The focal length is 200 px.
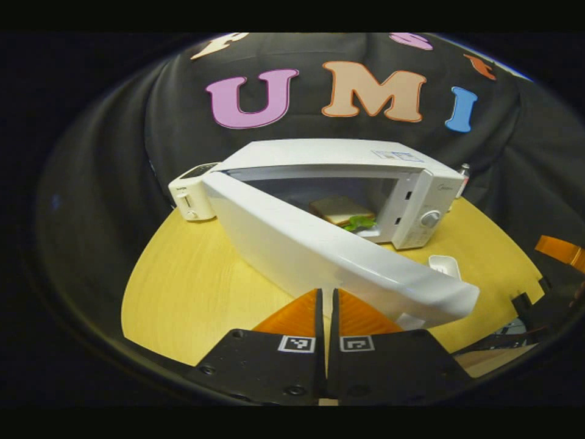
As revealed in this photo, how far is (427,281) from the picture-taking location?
10.0cm

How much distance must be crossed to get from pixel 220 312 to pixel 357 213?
351 mm

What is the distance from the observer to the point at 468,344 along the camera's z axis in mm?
160

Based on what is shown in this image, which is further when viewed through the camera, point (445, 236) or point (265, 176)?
point (445, 236)

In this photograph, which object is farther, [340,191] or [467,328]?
[340,191]

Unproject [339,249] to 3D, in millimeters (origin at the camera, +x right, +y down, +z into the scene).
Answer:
(33, 24, 134)

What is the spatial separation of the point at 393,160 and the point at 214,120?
613mm

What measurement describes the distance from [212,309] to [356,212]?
36.5 centimetres

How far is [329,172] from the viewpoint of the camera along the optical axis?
0.859 feet

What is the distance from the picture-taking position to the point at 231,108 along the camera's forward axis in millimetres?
538

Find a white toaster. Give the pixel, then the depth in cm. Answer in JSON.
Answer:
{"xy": [189, 197], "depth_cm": 50.4}

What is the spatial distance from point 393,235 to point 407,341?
1.174 feet

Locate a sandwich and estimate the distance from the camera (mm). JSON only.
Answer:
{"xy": [342, 211], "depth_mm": 398}

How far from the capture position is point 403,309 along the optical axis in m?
0.108

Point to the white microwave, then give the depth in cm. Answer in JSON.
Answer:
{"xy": [329, 155], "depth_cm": 28.6}

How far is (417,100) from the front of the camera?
0.422 metres

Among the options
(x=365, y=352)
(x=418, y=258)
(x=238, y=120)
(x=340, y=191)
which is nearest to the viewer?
(x=365, y=352)

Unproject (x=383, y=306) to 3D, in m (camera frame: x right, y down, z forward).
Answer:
(0.066, 0.076, 0.122)

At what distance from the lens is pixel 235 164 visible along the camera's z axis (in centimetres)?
28.4

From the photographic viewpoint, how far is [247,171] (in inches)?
10.52
